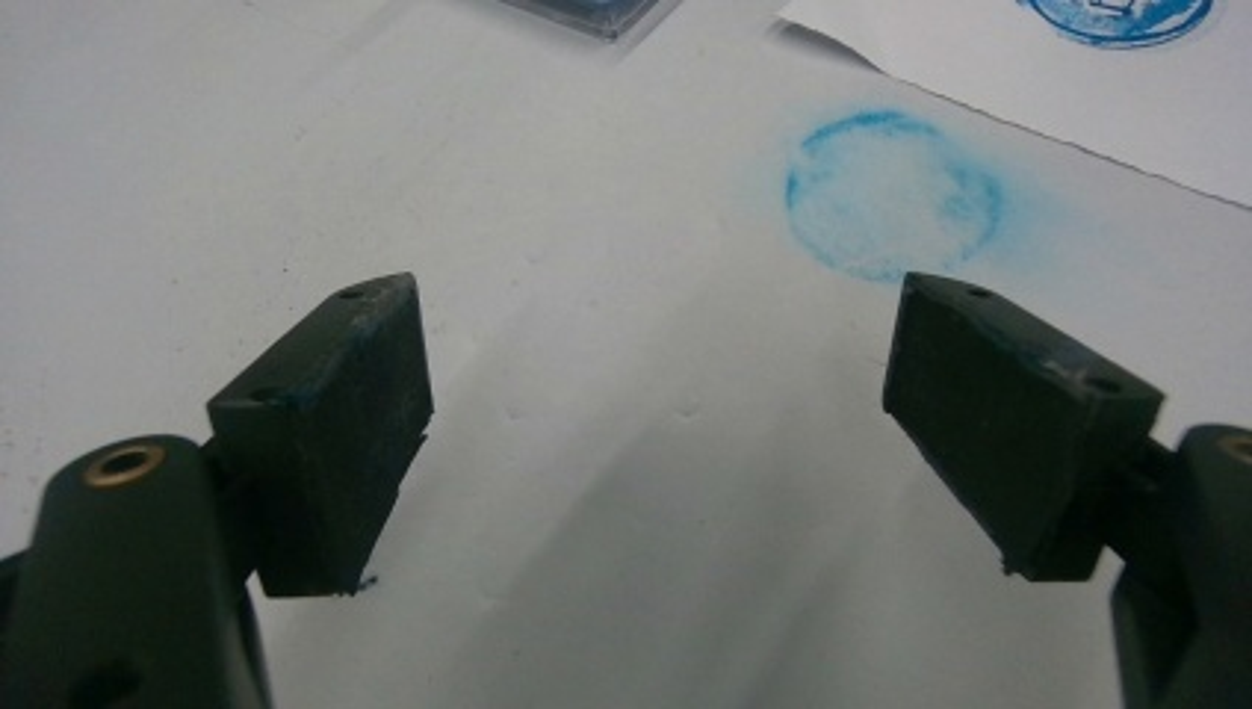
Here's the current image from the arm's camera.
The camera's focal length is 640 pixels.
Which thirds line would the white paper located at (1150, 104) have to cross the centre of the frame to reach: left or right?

left

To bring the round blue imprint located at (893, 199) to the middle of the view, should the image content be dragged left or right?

left

